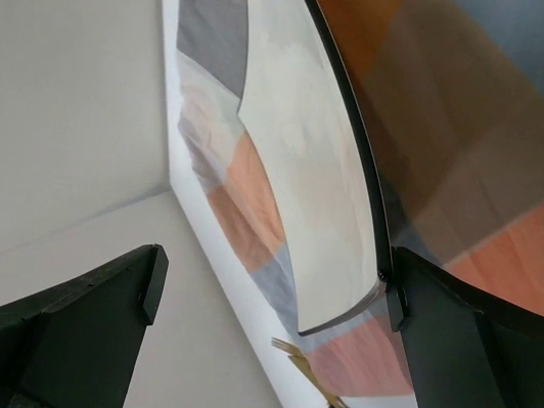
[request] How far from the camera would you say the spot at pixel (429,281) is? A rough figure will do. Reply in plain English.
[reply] From the lens, the spot at pixel (429,281) is about 11 cm away.
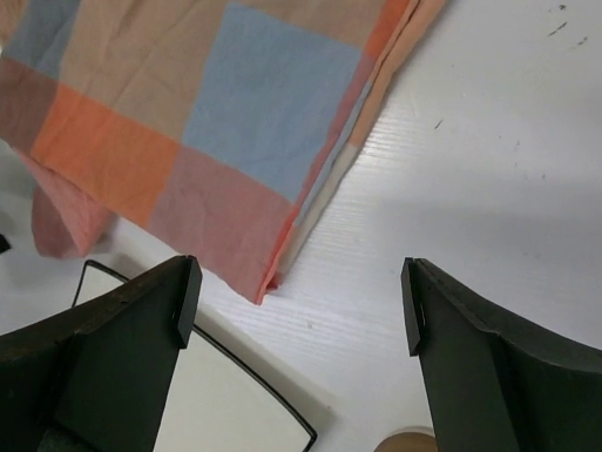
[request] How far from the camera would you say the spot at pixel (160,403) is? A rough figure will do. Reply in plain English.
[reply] From the lens, the spot at pixel (160,403) is about 13 cm away.
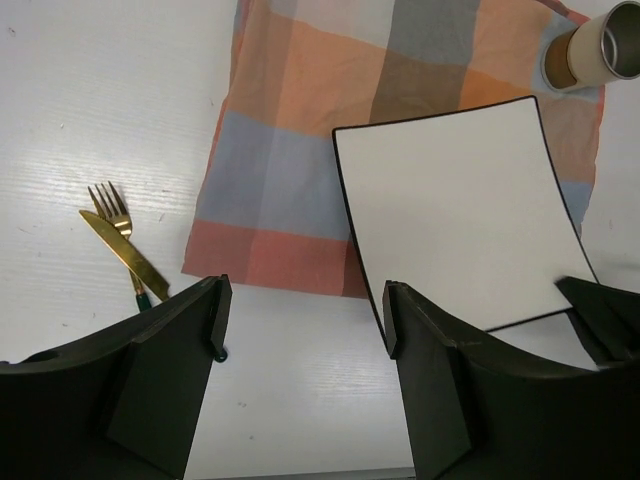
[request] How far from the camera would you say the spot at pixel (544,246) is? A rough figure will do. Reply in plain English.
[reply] From the lens, the spot at pixel (544,246) is about 37 cm away.
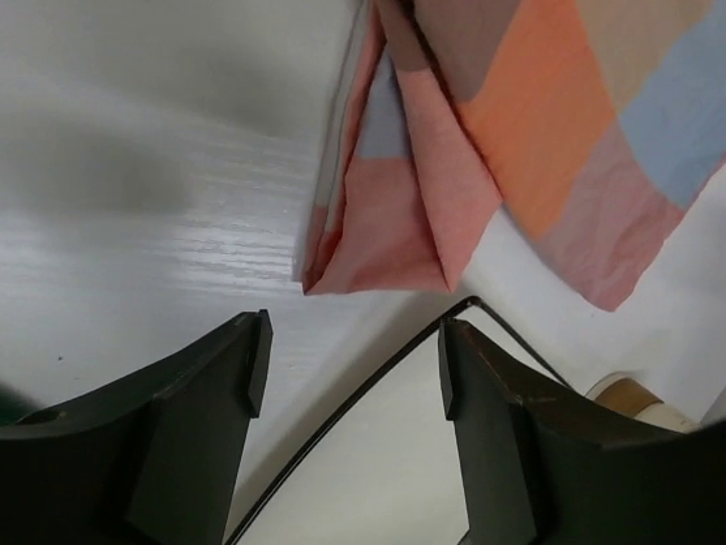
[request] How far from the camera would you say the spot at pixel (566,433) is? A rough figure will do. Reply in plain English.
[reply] From the lens, the spot at pixel (566,433) is about 7 cm away.
